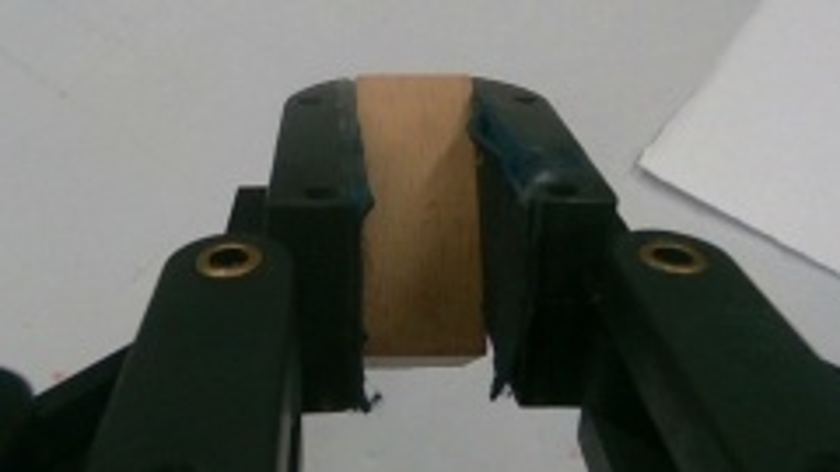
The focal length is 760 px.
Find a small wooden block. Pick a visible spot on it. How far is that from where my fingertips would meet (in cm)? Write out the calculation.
Where the fingertips would meet: pixel (405, 163), depth ~ 10.8 cm
Small wooden block: pixel (421, 211), depth ~ 10.2 cm
Ahead = object depth - fingertip depth = 10.2 - 10.8 = -0.6 cm
Right of the fingertips ~ 0.2 cm
Down from the fingertips ~ 0.7 cm
Straight-line distance = sqrt(ahead**2 + right**2 + down**2) = sqrt((-0.6)**2 + 0.2**2 + 0.7**2) = 0.9 cm
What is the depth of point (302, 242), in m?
0.082
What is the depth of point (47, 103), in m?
0.286
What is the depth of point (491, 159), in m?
0.096
